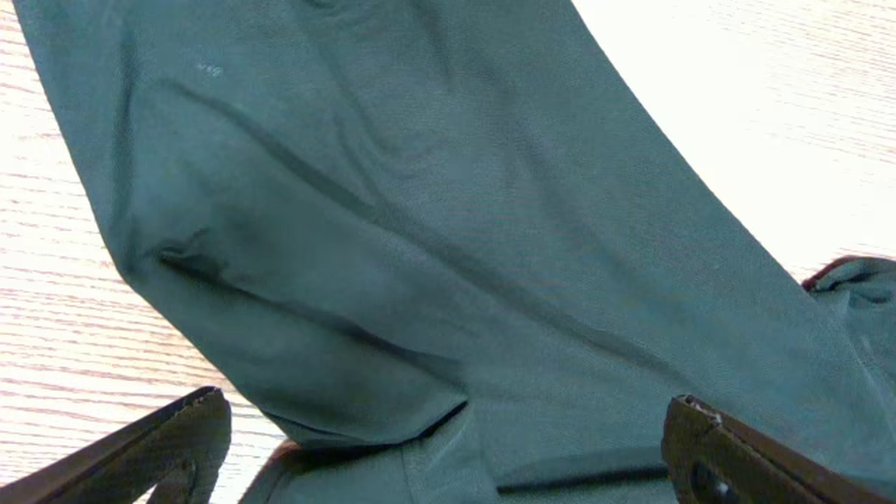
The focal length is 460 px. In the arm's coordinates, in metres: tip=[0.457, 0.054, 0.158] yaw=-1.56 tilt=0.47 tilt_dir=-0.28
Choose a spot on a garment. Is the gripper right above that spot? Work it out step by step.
Garment: at (412, 219)
Going straight down, the gripper lands at: (404, 311)
Error right in the picture ≈ 0.004 m
Error up in the picture ≈ 0.052 m
Picture right, in the arm's axes = (cos(yaw), sin(yaw)) = (cos(-1.56), sin(-1.56)) = (0.011, -1.000)
Picture up, in the arm's axes = (-sin(yaw), cos(yaw)) = (1.000, 0.011)
Move = error right × picture right + error up × picture up = 0.004 × (0.011, -1.000) + 0.052 × (1.000, 0.011) = (0.052, -0.003) m
Target = tip + move = (0.457, 0.054) + (0.052, -0.003) = (0.509, 0.051) m
Length of the move = √(0.052² + (-0.003)²) = 0.052 m
Lined up (within 0.02 m)? 0.052 ≥ 0.02, so no
